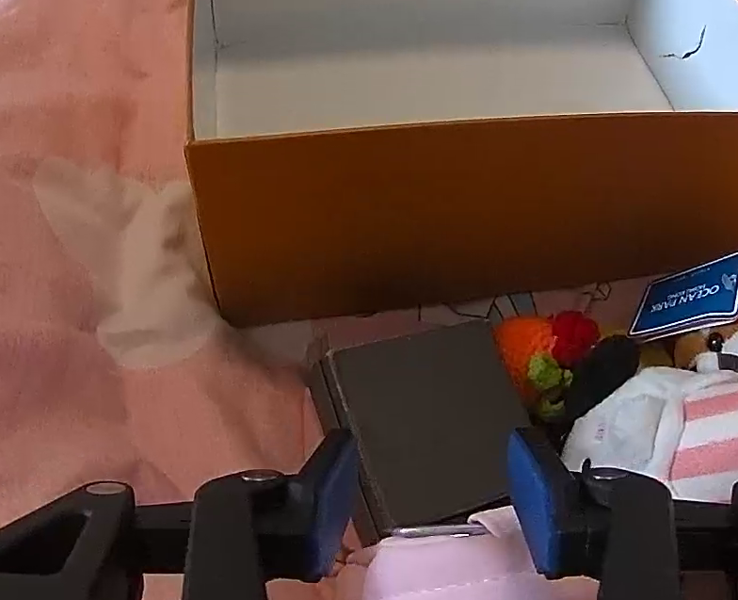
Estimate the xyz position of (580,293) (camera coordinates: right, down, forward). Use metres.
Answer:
(0.095, -0.003, 0.311)

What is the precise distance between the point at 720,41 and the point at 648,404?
22.8 centimetres

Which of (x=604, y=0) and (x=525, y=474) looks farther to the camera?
(x=604, y=0)

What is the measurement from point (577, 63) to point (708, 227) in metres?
0.16

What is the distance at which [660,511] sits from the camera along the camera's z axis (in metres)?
0.09

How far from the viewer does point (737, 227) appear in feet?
0.98

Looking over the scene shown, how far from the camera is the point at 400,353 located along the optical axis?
0.808ft

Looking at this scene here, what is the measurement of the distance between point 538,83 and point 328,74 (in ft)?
0.40

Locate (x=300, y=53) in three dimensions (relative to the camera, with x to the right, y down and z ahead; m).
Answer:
(-0.041, -0.140, 0.390)

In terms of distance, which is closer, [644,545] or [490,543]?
[644,545]

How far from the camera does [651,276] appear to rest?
1.047 ft

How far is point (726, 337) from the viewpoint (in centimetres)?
24.8

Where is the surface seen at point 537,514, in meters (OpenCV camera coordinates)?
(0.026, 0.034, 0.108)

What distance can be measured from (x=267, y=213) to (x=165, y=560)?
14.9 centimetres

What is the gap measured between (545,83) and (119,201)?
24.8 centimetres

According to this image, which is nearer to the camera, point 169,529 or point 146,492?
point 169,529

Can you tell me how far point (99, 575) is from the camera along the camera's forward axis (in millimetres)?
74

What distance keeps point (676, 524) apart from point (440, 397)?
154 mm

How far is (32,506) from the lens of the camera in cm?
17.0

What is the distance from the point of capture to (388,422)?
23.2 cm

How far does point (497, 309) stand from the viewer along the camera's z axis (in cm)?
30.1

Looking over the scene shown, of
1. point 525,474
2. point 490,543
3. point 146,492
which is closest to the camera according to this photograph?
point 525,474

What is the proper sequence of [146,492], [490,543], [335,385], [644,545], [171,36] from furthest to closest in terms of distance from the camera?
1. [171,36]
2. [335,385]
3. [146,492]
4. [490,543]
5. [644,545]
